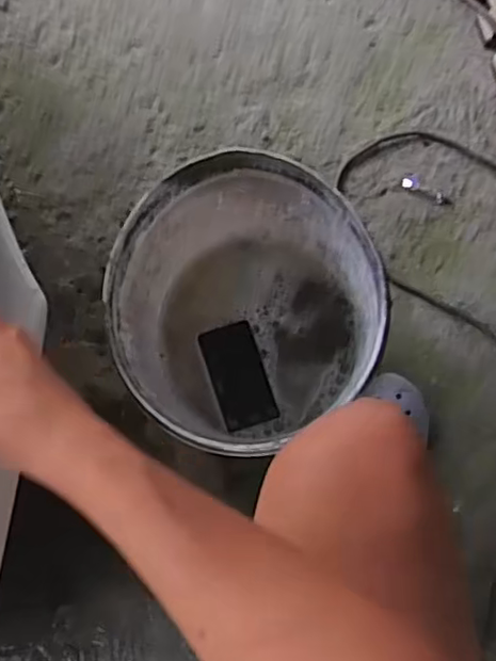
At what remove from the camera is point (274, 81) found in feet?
3.589

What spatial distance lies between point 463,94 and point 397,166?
0.485 ft

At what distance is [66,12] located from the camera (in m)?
1.142

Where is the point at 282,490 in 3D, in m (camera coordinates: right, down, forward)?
(0.023, 0.106, 0.426)

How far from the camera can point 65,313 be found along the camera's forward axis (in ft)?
3.462

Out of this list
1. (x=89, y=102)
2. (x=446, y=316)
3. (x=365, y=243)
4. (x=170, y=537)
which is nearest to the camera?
(x=170, y=537)

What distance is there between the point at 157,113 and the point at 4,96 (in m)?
0.250

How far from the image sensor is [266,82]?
1095 millimetres

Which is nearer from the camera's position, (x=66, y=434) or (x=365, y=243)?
(x=66, y=434)

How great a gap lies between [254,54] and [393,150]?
0.266 meters

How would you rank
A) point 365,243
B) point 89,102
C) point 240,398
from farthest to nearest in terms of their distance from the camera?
1. point 89,102
2. point 240,398
3. point 365,243

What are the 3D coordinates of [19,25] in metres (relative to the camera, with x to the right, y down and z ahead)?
(-0.364, -0.479, 1.146)

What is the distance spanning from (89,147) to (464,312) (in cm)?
63.5

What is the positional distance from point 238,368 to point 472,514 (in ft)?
1.386

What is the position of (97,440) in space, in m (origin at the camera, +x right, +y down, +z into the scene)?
(-0.078, 0.059, 0.345)

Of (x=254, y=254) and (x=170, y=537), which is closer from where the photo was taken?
(x=170, y=537)

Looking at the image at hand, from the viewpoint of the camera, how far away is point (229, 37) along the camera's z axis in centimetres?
110.7

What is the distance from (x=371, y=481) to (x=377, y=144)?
0.766 metres

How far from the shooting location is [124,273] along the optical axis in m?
0.741

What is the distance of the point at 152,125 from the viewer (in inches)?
43.34

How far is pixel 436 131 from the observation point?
1.054 meters

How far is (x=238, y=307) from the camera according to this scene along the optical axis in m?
0.890

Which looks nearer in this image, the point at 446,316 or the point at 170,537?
the point at 170,537
